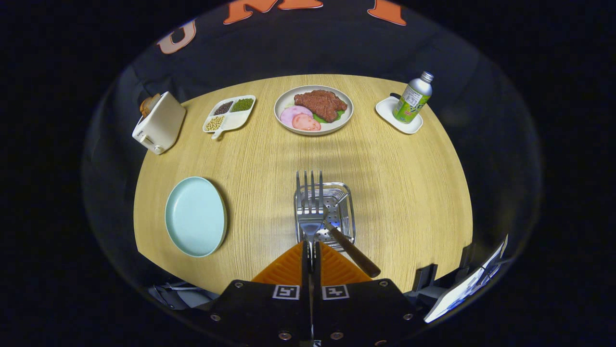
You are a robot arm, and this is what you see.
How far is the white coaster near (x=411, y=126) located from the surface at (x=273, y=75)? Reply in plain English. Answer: As the crow flies, the white coaster near (x=411, y=126) to the surface at (x=273, y=75) is 58.5 centimetres.
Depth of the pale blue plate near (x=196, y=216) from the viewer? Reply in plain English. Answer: The pale blue plate near (x=196, y=216) is at a depth of 28.5 centimetres.
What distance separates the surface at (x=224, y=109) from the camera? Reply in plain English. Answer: The surface at (x=224, y=109) sits 40.4 centimetres from the camera.
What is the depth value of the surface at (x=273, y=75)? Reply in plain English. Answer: From the lens, the surface at (x=273, y=75) is about 52.1 centimetres away.
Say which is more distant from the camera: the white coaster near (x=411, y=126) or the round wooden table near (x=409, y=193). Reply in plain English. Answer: Checking the white coaster near (x=411, y=126) against the round wooden table near (x=409, y=193), the farther from the camera turns out to be the white coaster.
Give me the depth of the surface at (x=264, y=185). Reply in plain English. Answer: The scene depth at the surface at (x=264, y=185) is 31.4 centimetres.
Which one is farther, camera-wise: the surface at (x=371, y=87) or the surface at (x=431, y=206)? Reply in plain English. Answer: Between the surface at (x=371, y=87) and the surface at (x=431, y=206), the object deeper in the scene is the surface at (x=371, y=87).
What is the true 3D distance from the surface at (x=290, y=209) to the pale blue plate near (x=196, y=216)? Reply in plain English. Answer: The actual distance between the surface at (x=290, y=209) and the pale blue plate near (x=196, y=216) is close to 23.2 centimetres.
